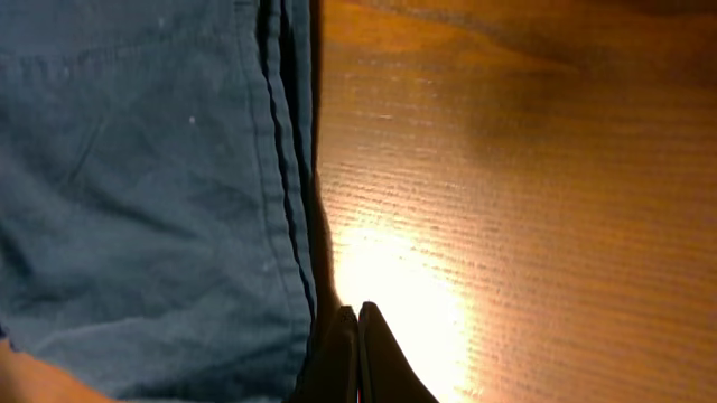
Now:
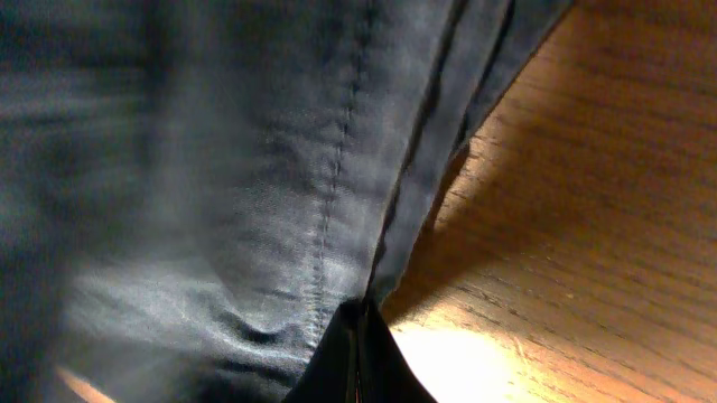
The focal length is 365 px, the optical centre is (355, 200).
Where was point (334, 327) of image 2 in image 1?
on the gripper
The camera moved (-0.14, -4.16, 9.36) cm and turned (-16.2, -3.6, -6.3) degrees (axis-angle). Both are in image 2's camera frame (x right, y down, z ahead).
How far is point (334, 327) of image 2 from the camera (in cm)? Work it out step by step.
Match in image 1: it moves with the camera, so can't triangulate
Depth ≈ 8.0 cm
